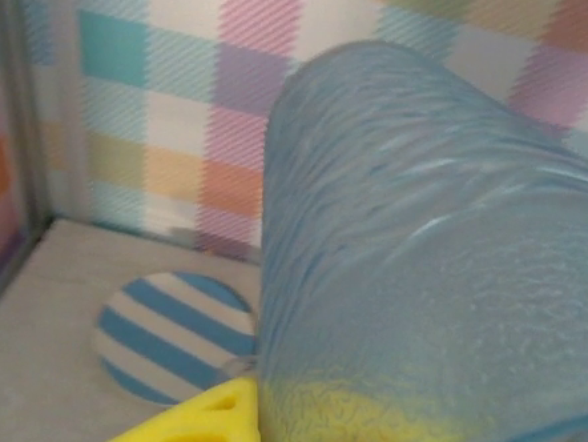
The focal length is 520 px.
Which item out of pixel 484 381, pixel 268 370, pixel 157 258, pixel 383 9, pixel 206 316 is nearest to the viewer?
pixel 484 381

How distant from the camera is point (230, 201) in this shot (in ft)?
2.549

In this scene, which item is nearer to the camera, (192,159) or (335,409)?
(335,409)

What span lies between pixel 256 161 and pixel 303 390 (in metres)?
0.665

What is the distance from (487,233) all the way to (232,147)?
0.657 metres

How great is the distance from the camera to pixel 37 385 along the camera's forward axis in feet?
2.026

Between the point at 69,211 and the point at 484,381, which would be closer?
the point at 484,381

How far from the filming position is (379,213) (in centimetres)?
8.7

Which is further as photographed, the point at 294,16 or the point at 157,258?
the point at 157,258

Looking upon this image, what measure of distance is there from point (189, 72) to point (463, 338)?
0.637 meters

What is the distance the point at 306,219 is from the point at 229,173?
0.653 metres

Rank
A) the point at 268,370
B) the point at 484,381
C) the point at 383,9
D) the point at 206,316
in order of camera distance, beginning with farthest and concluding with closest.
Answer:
1. the point at 206,316
2. the point at 383,9
3. the point at 268,370
4. the point at 484,381

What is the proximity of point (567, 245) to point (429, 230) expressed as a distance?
1.9 cm

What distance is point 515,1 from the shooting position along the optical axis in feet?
1.803

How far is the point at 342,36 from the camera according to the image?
0.595 metres

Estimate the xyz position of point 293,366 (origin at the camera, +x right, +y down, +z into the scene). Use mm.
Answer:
(0, 21, 76)

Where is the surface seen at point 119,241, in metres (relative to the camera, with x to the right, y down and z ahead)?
(-0.273, 0.032, 0.805)

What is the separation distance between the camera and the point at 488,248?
0.071m

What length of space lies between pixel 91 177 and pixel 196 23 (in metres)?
0.309

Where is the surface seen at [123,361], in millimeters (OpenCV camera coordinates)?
(-206, 169, 623)

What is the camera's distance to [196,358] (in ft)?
2.139

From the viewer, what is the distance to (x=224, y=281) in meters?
0.795

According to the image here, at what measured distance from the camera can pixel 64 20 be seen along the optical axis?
619mm
